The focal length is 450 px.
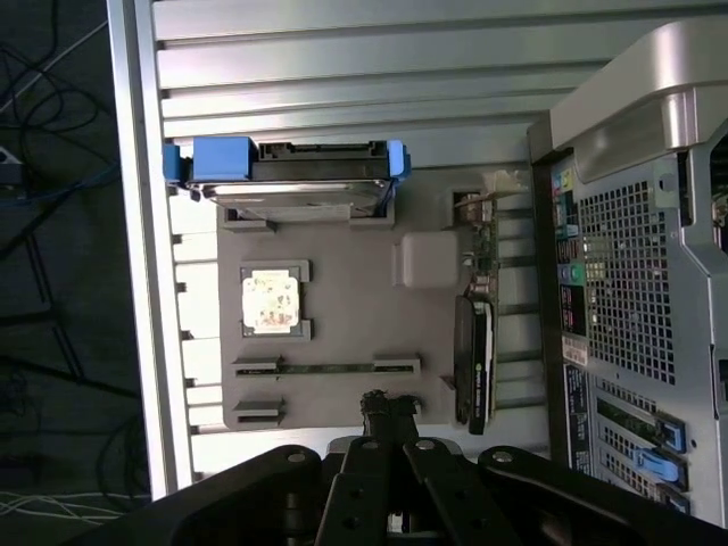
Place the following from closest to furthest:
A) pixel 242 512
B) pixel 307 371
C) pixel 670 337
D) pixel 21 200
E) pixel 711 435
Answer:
pixel 242 512
pixel 711 435
pixel 670 337
pixel 307 371
pixel 21 200

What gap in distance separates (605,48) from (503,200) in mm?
150

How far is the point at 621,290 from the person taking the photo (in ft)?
0.897

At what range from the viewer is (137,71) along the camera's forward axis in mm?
366

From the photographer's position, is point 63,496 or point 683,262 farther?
point 63,496

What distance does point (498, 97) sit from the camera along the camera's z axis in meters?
0.366

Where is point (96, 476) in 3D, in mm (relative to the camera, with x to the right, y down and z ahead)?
(-720, 534, 1196)

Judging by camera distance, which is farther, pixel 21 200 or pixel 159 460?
pixel 21 200

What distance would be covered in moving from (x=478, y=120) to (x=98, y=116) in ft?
3.793

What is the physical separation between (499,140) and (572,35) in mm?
105

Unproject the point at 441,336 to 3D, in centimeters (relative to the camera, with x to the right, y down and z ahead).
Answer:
(6.4, 4.7, 36.4)

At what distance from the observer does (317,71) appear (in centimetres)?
36.6

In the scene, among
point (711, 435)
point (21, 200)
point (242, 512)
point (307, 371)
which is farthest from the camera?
point (21, 200)

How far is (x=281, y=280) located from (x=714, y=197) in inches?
13.70

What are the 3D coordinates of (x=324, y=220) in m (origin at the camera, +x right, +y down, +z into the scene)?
(-0.028, -0.042, 0.327)

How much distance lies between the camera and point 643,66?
21.6 cm

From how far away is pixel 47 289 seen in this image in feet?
3.814

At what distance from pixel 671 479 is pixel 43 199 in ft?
4.581

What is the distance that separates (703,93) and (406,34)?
0.231 meters

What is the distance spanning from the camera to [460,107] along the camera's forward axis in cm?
36.6

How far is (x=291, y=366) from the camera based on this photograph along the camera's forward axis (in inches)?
13.95

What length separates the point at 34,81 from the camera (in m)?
1.161

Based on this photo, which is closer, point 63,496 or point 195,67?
point 195,67
